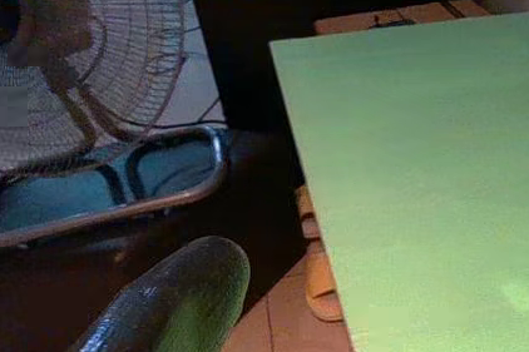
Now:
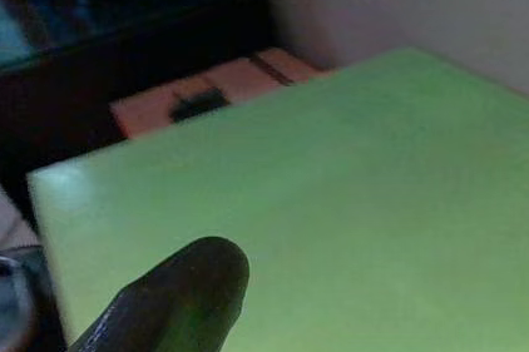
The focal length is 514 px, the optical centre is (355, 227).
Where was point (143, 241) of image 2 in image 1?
[345, 97]
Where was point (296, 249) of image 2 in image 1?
[468, 125]
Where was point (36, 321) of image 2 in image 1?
[224, 173]
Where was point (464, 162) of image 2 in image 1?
out of view
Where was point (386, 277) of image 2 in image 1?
out of view
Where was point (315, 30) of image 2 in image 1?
out of view
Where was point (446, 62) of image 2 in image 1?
out of view
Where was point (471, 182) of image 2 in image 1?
out of view
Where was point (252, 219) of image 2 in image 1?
[434, 100]
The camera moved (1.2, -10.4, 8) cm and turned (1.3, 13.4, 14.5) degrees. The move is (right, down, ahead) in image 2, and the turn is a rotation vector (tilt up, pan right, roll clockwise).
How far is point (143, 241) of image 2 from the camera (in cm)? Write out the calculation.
Match in image 1: (345, 97)
Lens distortion: small
With the camera's turn undone = (345, 97) rotated by (-1.3, -13.4, -14.5) degrees = (191, 127)
Disparity in y = 127 − 241 = -114 px
Pixels from centre = 127 − 227 = -100 px
Depth = (focal length × move down − pixels from centre × move ahead) ÷ disparity = (514 × (-10.4) − (-100) × 8) ÷ (-114) = (-5345.6 − (-800)) ÷ (-114) = -4545.6 ÷ (-114) = 39.9 cm
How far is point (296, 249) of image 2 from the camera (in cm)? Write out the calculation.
Match in image 1: (468, 125)
Lens distortion: small
With the camera's turn undone = (468, 125) rotated by (-1.3, -13.4, -14.5) degrees = (320, 129)
Disparity in y = 129 − 249 = -120 px
Pixels from centre = 129 − 227 = -98 px
Depth = (focal length × move down − pixels from centre × move ahead) ÷ disparity = (514 × (-10.4) − (-98) × 8) ÷ (-120) = (-5345.6 − (-784)) ÷ (-120) = -4561.6 ÷ (-120) = 38.0 cm
